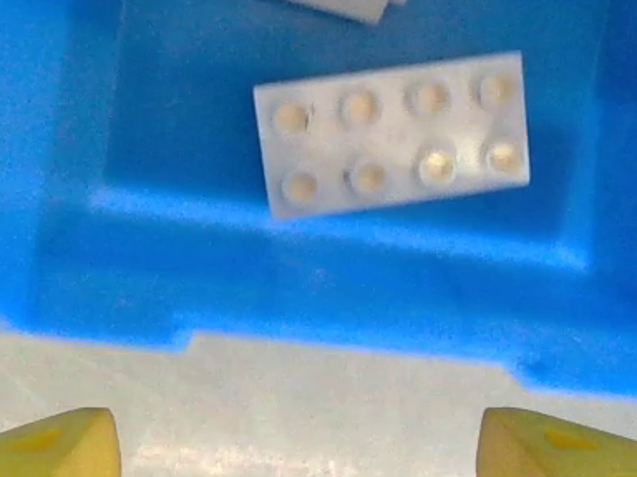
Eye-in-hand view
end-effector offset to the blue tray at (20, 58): 4.4 cm to the left, then 4.7 cm up, then 3.4 cm forward
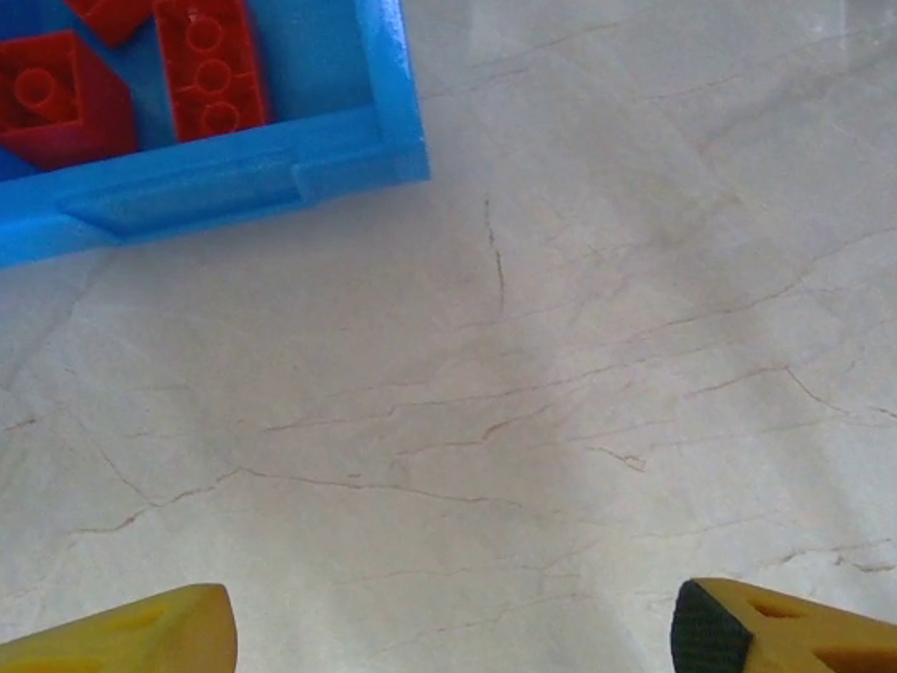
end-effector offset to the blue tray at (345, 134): 3.1 cm to the left, then 4.9 cm up, then 13.8 cm forward
